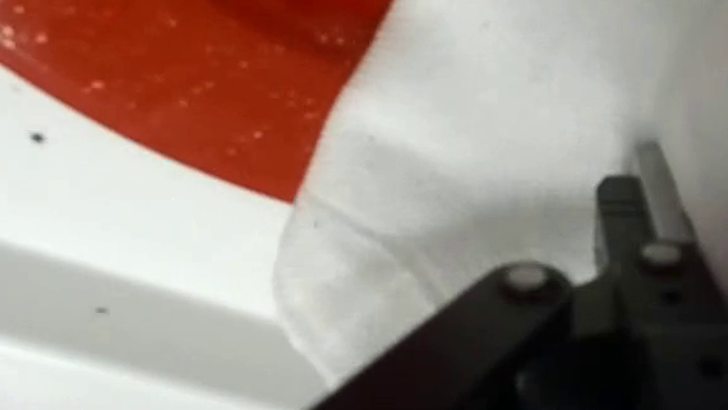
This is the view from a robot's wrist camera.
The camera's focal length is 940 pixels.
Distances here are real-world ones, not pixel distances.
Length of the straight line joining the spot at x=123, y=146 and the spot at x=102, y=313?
Roughly 63 mm
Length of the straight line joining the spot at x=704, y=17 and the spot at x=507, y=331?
Roughly 60 mm
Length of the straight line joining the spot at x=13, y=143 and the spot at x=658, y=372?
Roughly 188 mm
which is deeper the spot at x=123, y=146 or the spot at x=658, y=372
The spot at x=123, y=146
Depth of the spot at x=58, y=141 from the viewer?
Roughly 239 mm
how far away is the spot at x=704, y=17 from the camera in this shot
Roughly 134 mm
